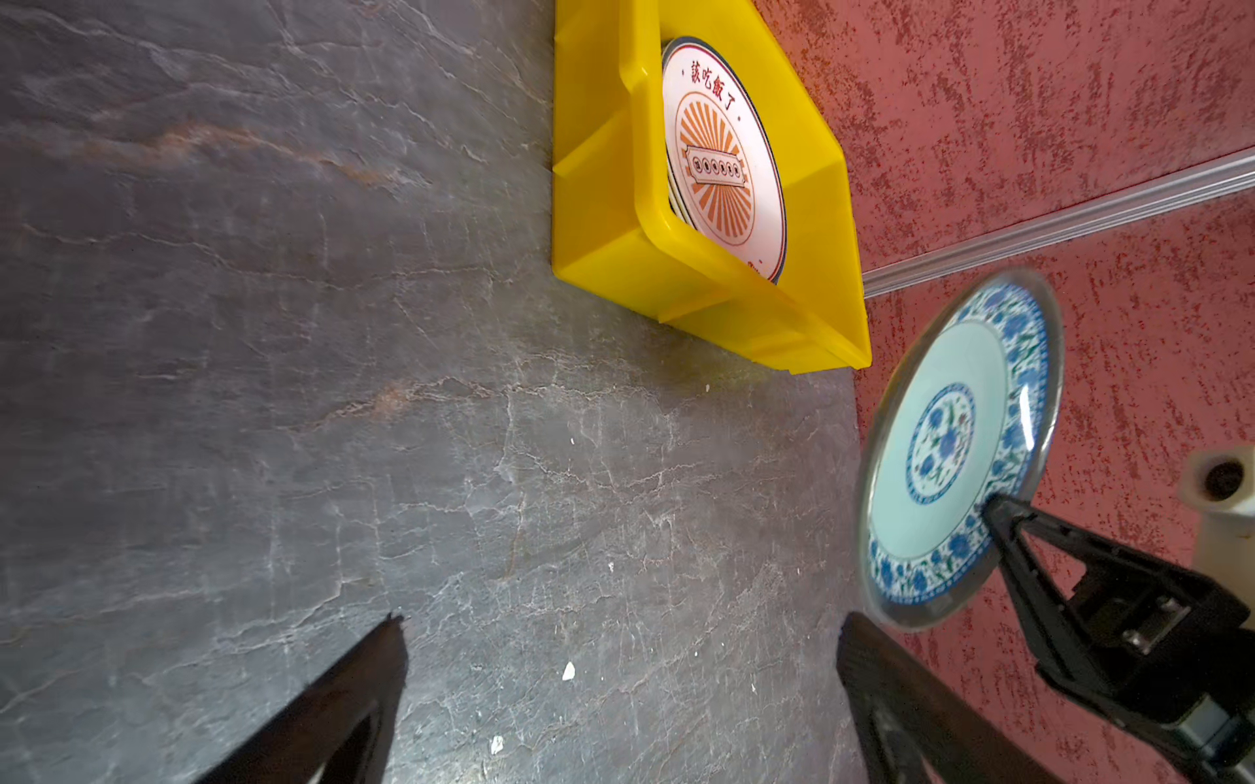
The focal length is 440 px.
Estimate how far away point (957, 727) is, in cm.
6.5
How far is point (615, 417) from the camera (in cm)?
30.7
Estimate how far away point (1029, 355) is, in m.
0.219
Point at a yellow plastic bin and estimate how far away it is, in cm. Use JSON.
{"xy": [629, 251], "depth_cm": 24.4}
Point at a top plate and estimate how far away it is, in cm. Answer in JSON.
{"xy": [961, 436], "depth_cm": 20.8}
